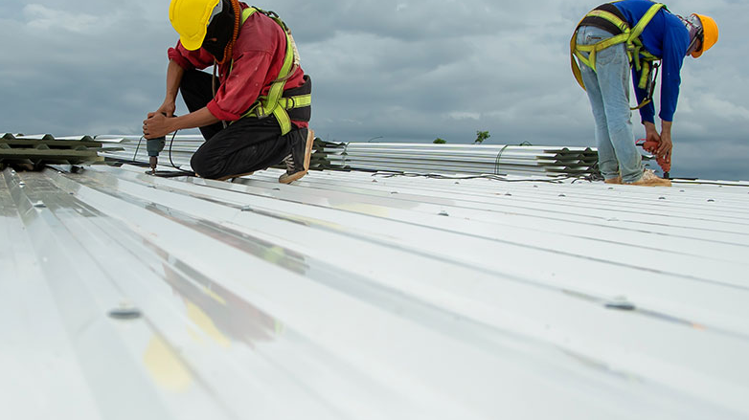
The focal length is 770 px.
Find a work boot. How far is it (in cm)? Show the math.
Position in the image: (299, 156)
Opposite edges: (288, 182), (309, 128)
Apparent span = √((309 − 288)² + (182 − 128)²) = 58 px
Real span ≈ 24.9 cm
Depth = focal length × real span ÷ apparent span = 770 × 24.9 ÷ 58 = 330.6 cm
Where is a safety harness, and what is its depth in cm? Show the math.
Position in the image: (278, 84)
Opposite edges: (269, 11), (288, 131)
Apparent span = √((288 − 269)² + (131 − 11)²) = 121 px
Real span ≈ 51.2 cm
Depth = focal length × real span ÷ apparent span = 770 × 51.2 ÷ 121 = 325.8 cm
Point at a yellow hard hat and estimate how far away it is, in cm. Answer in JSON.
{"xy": [193, 11], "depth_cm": 301.8}
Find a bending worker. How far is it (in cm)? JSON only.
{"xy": [238, 90], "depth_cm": 291.4}
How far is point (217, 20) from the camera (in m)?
3.017
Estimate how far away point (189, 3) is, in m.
3.018
